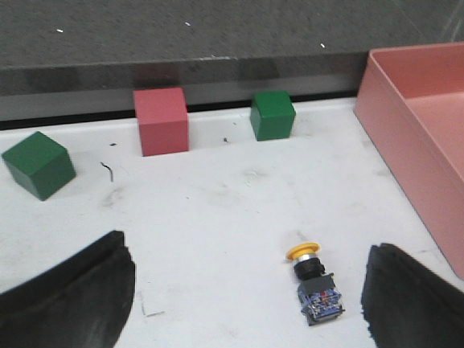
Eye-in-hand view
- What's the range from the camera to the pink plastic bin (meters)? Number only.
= 0.63
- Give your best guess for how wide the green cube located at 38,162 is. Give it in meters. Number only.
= 0.06
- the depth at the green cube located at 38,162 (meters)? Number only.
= 0.42
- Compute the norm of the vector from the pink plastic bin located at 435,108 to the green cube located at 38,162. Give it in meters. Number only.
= 0.56
